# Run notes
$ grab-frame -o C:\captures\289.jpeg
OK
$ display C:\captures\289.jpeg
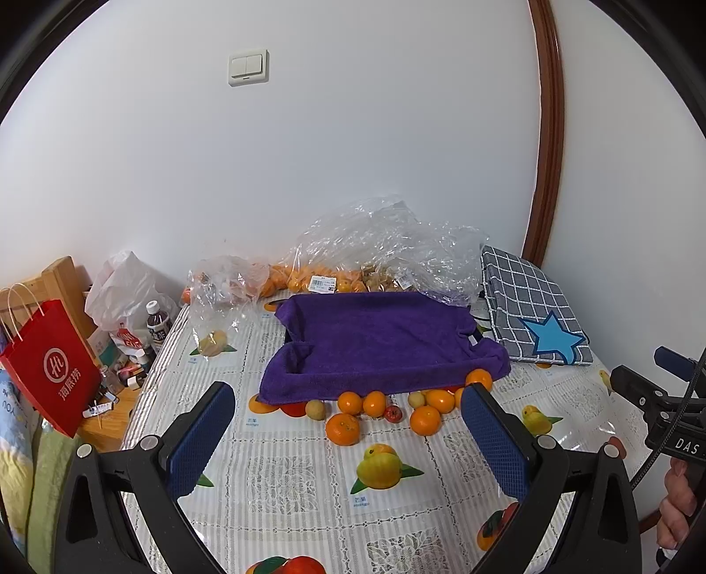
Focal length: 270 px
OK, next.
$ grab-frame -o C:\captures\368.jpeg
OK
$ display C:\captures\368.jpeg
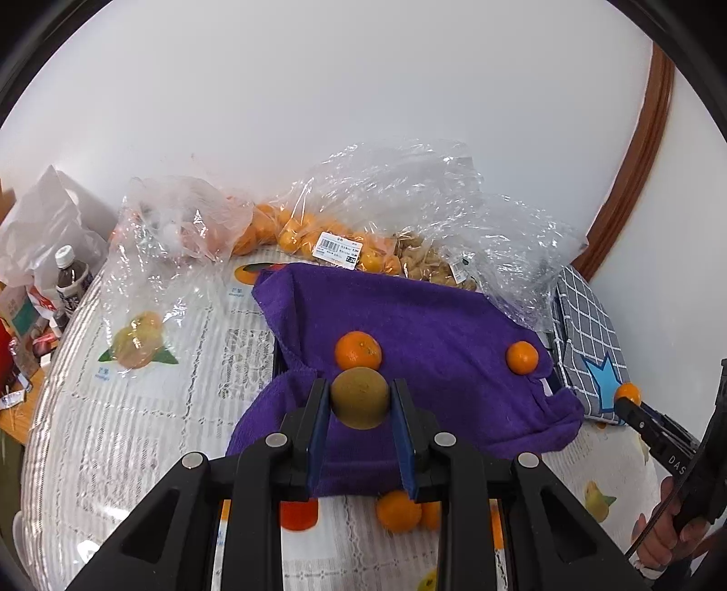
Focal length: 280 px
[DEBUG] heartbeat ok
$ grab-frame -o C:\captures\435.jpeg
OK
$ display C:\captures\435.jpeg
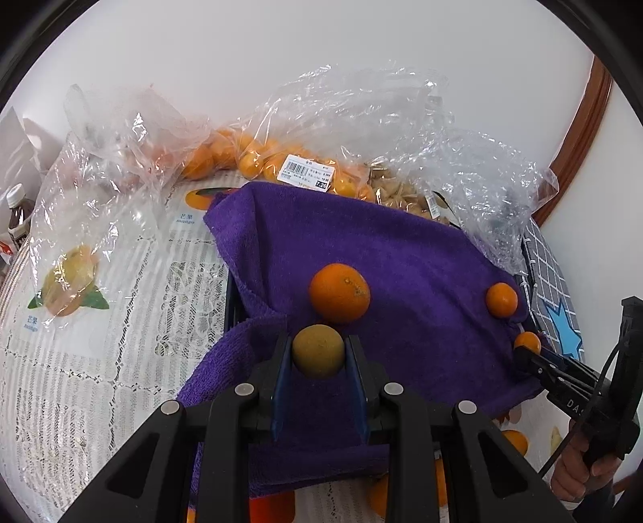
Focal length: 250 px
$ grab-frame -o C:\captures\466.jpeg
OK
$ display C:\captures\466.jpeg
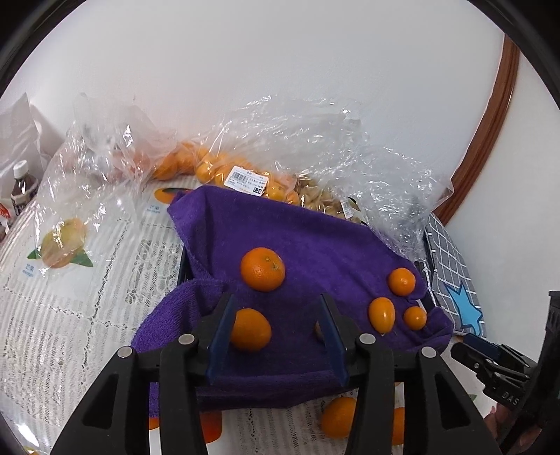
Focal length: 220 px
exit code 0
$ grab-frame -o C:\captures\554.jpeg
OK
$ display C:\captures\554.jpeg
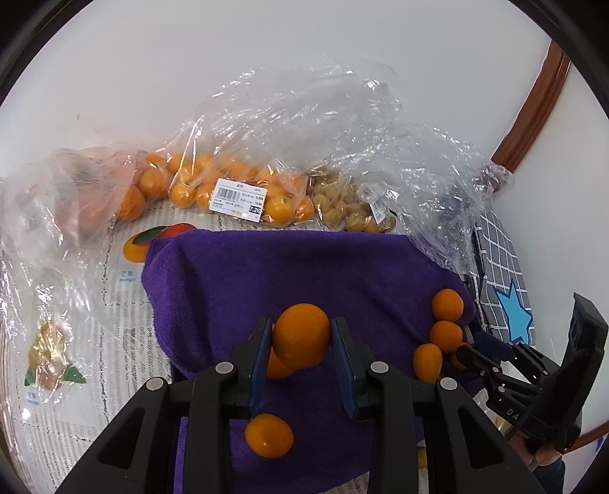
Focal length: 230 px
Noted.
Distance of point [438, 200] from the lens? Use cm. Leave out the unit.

27.8

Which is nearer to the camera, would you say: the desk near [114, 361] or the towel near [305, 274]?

desk

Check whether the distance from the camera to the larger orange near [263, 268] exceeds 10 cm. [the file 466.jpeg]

Yes

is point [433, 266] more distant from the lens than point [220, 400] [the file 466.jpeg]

Yes

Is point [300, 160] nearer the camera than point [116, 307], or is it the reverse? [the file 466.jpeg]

point [116, 307]

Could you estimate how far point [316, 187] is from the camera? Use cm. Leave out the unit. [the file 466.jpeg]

34.7

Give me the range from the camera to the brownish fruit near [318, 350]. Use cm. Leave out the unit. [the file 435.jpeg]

10.4

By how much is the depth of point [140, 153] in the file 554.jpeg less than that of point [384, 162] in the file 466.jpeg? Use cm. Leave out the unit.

10.8

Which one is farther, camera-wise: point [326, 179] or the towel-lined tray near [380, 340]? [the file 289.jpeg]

point [326, 179]

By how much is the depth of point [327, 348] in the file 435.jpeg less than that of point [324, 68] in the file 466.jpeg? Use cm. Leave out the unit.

18.9

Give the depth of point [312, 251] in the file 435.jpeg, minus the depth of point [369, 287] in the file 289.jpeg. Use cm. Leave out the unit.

-37.6

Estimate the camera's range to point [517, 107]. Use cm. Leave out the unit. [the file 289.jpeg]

48.7

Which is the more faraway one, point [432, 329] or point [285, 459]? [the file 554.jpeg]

point [432, 329]

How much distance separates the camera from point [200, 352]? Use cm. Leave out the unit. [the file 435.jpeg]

13.3

